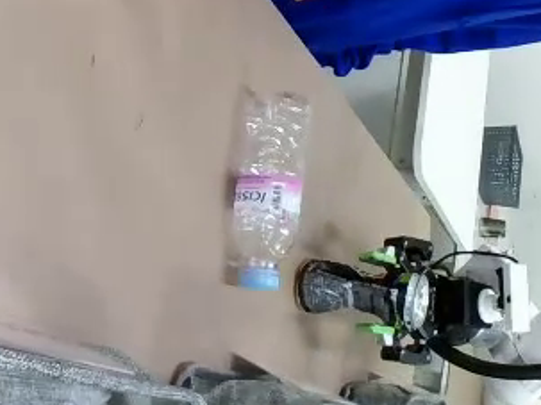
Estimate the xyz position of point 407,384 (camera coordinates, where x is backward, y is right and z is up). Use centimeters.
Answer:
(-105.5, 23.3, -30.9)

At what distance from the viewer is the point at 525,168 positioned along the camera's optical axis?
3.111 metres

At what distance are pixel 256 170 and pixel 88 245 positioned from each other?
0.188 meters

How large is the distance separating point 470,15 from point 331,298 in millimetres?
320

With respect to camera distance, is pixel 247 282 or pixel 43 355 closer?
pixel 43 355

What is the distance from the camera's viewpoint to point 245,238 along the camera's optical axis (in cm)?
53.4

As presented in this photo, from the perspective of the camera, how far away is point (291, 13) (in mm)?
679

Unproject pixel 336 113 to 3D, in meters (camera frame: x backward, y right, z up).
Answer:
(-0.749, 0.075, 0.105)

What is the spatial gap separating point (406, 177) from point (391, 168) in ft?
0.687

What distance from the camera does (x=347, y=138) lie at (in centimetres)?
78.2

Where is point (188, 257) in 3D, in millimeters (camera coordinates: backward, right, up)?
(-494, -63, -41)

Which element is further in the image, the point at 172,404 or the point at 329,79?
the point at 329,79

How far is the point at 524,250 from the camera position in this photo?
11.081 ft

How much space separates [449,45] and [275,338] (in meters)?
0.372

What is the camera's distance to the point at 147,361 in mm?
449

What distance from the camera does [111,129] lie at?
41.5 centimetres

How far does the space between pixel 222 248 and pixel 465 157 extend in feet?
3.483

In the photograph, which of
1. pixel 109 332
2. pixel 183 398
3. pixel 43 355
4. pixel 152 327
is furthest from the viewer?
pixel 152 327

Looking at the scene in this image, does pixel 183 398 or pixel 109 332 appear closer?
pixel 183 398

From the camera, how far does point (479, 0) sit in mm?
585

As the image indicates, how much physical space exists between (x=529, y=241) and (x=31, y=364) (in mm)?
3485

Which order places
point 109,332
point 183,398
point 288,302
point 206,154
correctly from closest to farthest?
point 183,398
point 109,332
point 206,154
point 288,302

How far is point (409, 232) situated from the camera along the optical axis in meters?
1.045
